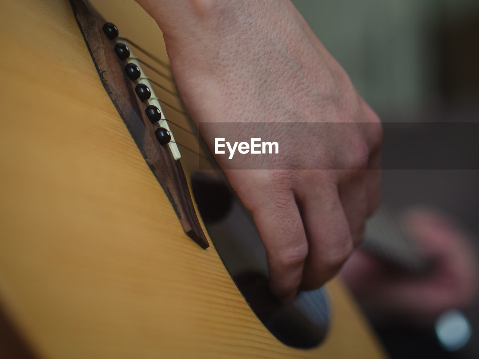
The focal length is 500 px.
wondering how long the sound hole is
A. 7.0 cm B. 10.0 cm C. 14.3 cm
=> B
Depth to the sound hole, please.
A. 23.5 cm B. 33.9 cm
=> A
